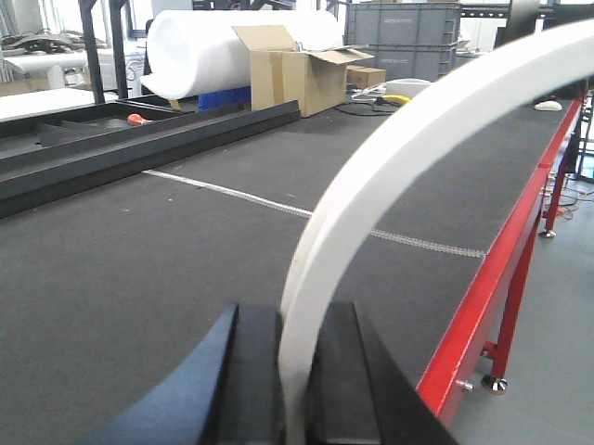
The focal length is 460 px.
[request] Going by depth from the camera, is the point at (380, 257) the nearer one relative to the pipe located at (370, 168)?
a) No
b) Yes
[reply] a
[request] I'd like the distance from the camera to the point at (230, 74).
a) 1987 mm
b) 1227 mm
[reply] a
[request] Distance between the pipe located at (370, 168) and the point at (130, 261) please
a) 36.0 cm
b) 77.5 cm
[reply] b
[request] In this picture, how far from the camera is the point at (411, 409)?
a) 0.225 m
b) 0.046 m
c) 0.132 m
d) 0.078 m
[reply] d
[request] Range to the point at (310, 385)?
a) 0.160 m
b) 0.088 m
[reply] b
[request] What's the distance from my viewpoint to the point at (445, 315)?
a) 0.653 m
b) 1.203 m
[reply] a
